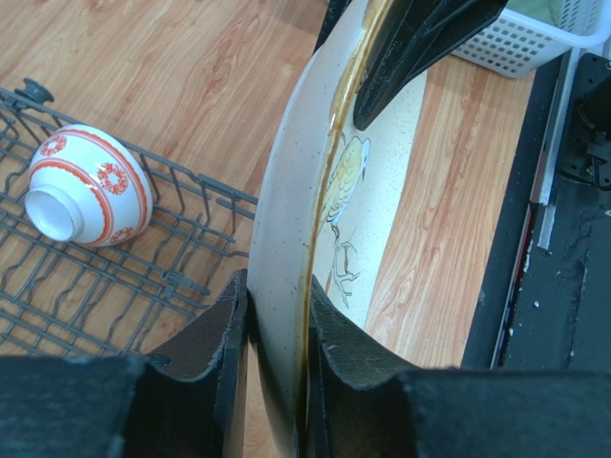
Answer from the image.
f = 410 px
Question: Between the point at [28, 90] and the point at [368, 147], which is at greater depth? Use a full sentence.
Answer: Comparing the point at [28, 90] with the point at [368, 147], the object at greater depth is the point at [28, 90].

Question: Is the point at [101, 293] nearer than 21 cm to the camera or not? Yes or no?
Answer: No.

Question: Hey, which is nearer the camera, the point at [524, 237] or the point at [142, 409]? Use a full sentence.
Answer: In the comparison between the point at [524, 237] and the point at [142, 409], the closer to the camera is the point at [142, 409].

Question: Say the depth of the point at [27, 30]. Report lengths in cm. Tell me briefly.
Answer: The point at [27, 30] is at a depth of 47.9 cm.

